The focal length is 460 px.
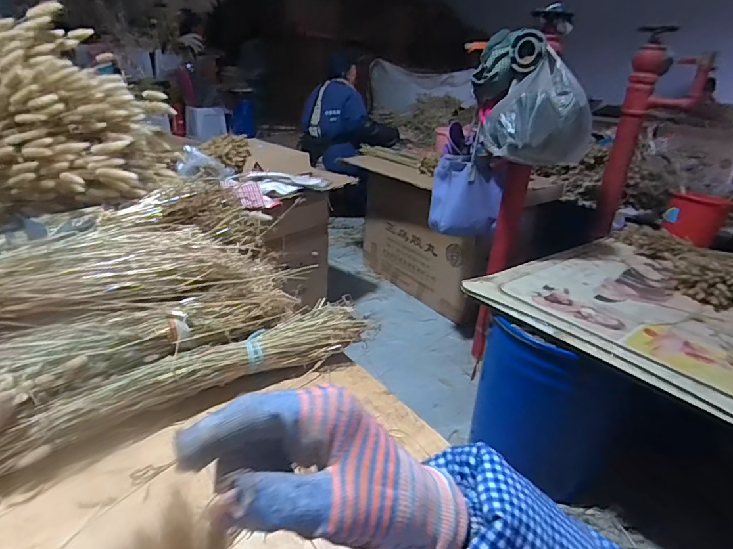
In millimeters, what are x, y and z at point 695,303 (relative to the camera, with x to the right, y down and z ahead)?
(891, 79, 1251)

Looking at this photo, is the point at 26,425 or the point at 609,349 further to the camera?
the point at 609,349

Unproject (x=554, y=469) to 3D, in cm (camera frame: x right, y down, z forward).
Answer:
(51.6, 53.5, 126.6)

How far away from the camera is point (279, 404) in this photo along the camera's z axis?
0.223 m

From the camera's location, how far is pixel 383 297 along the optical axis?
2243 millimetres

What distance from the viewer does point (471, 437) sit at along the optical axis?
54.63 inches

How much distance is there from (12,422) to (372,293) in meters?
1.819

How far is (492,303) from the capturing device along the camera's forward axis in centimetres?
115.9

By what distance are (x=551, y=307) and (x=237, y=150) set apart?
1.220 m

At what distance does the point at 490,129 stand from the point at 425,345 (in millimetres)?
910

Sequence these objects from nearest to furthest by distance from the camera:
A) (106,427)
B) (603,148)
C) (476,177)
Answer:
(106,427)
(476,177)
(603,148)

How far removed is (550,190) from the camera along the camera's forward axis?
1.993 m

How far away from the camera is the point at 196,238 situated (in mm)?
757

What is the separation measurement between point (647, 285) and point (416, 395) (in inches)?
32.00

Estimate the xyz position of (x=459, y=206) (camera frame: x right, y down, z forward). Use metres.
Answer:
(0.320, -0.235, 1.591)

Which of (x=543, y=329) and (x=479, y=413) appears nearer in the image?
(x=543, y=329)

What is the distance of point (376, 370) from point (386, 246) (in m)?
0.745

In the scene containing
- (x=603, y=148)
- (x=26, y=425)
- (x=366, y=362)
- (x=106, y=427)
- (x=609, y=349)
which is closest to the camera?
(x=26, y=425)

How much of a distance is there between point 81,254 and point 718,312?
144.3cm

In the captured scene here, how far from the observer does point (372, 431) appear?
23.6 cm

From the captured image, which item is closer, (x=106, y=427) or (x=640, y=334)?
(x=106, y=427)

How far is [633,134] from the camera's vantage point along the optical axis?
1.668 m

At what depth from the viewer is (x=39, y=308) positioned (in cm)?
60.0
